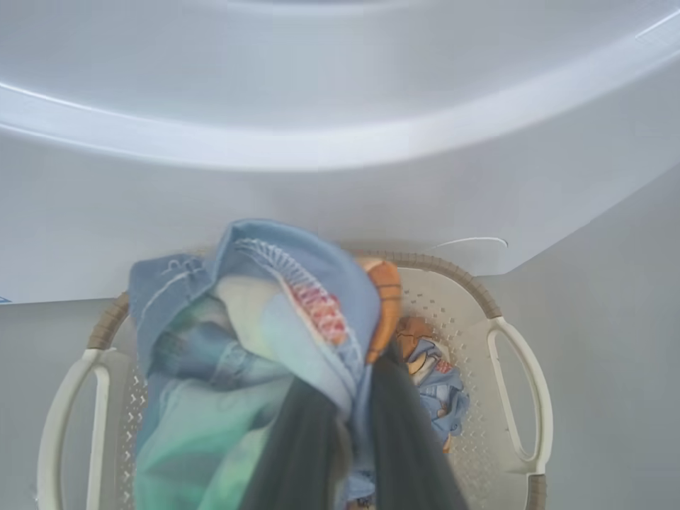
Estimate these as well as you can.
Prompt: Is the distance from the camera to the spot at pixel x=636, y=159 smaller than the distance from the camera to the spot at pixel x=60, y=363? (yes/no)
Response: yes

Prompt: Is the distance from the camera to the spot at pixel x=565, y=105 smaller than the distance from the camera to the spot at pixel x=460, y=163? (yes/no)
Response: yes

Prompt: Is the distance from the camera to the spot at pixel x=465, y=86 smaller than the distance from the camera to the spot at pixel x=419, y=190? (yes/no)
Response: yes

Prompt: Distance of the spot at pixel x=582, y=74 from the lens? Answer in centimetres.
Response: 15.7

Prompt: How far would I have to move to get from the spot at pixel x=465, y=86 to the spot at pixel x=60, y=363 in a straight line? Answer in centimetres.
Response: 40.8

